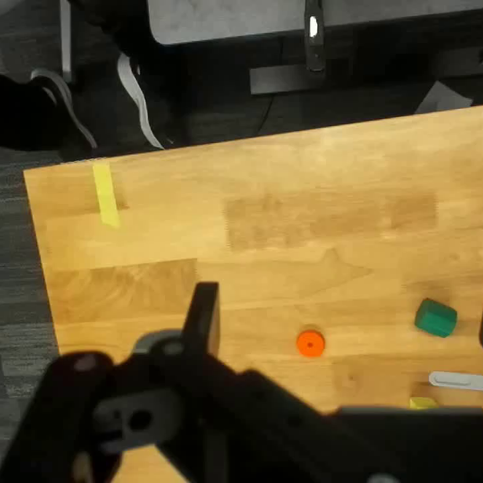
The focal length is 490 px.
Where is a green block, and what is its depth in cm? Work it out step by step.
Pixel: (436, 316)
Endpoints: (418, 311), (454, 326)
Span in the image = sqrt((454 - 418)^2 + (326 - 311)^2) = 39 px
Actual span ≈ 4.6 cm
Depth = focal length * actual span / span in the image = 490 * 4.6 / 39 = 57.8 cm
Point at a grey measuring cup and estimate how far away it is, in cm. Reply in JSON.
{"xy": [445, 380], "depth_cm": 63.6}
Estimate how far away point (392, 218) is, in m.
0.62
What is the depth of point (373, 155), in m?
0.62
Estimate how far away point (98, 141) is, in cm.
143.2
